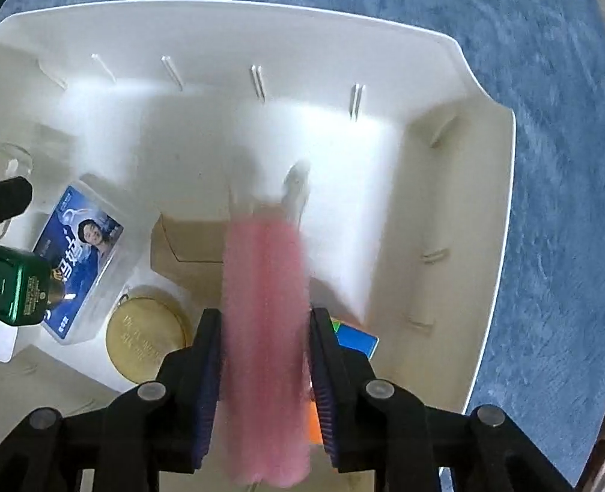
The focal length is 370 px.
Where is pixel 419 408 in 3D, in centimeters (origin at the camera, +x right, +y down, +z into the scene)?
(2.6, 3.5, 7.3)

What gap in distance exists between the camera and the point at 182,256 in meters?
0.186

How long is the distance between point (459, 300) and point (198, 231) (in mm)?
130

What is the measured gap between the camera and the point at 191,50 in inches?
7.15

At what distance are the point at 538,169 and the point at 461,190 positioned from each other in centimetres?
9.2

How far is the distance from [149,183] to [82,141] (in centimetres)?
7.1

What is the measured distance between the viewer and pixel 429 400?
5.55 inches

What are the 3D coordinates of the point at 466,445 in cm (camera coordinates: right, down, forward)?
(3.7, 4.4, 6.7)

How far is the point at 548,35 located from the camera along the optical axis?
8.67 inches

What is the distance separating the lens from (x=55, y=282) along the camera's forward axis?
17.2 cm

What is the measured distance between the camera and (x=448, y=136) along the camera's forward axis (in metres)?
0.189

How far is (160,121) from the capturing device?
22.3 cm

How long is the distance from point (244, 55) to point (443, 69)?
103mm

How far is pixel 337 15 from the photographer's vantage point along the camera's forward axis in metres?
0.134

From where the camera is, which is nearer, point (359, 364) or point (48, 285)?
point (359, 364)

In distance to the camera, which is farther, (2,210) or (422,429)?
(2,210)

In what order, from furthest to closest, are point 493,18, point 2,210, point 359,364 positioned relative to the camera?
point 493,18 → point 2,210 → point 359,364

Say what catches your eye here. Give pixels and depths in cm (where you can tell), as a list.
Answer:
- pink hair-roller clip [264, 317]
- blue card case [80, 245]: 18.1 cm
- gold disc [143, 335]: 18.9 cm
- green box [11, 281]: 14.0 cm
